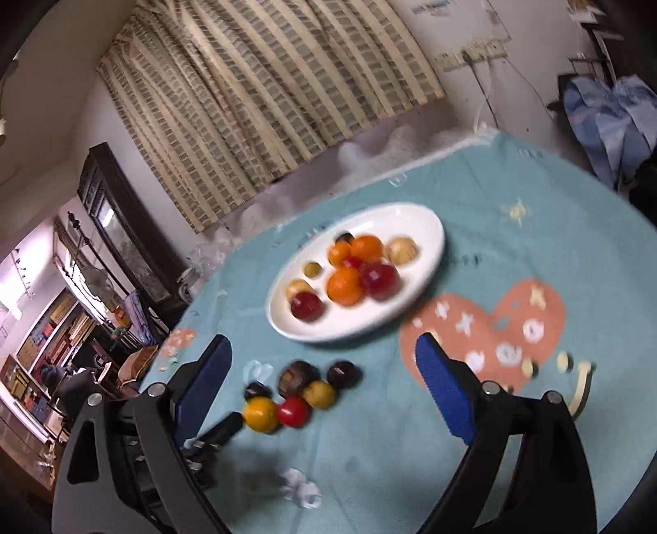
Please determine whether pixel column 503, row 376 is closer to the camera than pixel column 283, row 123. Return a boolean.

True

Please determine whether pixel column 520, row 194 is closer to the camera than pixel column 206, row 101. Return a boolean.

True

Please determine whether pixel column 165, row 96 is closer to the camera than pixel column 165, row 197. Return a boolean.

True

